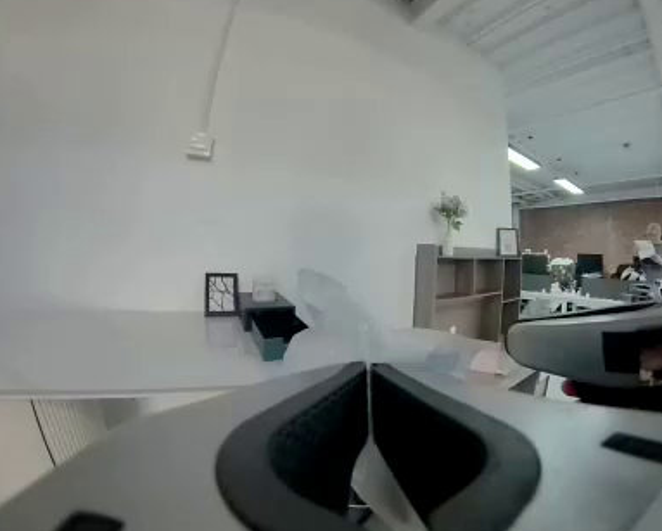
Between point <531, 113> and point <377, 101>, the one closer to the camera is point <377, 101>.
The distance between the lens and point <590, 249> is 3.55 metres.
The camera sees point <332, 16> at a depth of 0.95 metres.
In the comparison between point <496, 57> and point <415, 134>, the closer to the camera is point <415, 134>.
